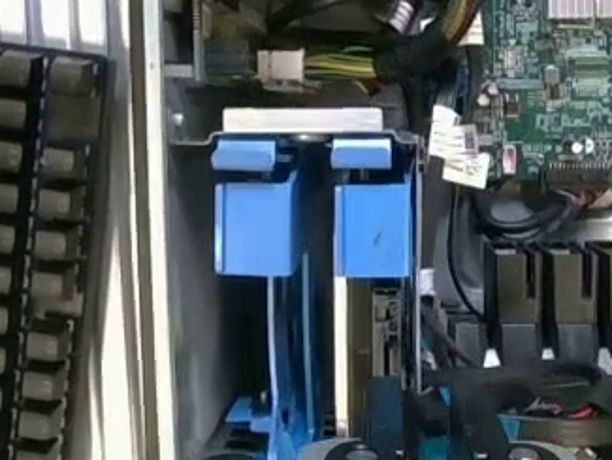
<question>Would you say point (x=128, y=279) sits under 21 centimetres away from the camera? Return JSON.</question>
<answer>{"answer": false}</answer>
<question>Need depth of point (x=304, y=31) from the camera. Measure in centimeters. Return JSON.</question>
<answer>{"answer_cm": 30.2}</answer>
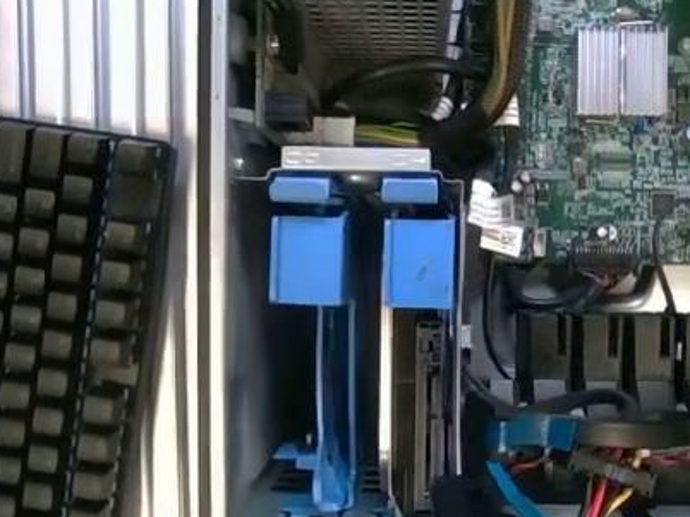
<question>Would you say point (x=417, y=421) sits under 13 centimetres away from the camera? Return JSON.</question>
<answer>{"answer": false}</answer>
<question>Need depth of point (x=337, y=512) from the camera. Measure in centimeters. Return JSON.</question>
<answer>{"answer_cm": 22.8}</answer>
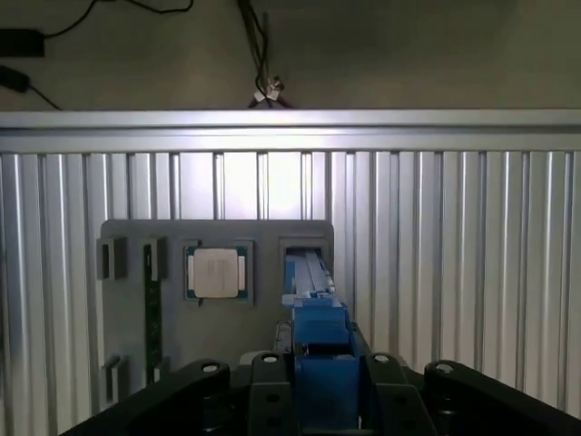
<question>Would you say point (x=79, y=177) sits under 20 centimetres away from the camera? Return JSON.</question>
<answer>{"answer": false}</answer>
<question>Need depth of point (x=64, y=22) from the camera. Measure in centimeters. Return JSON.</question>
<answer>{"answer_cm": 111.9}</answer>
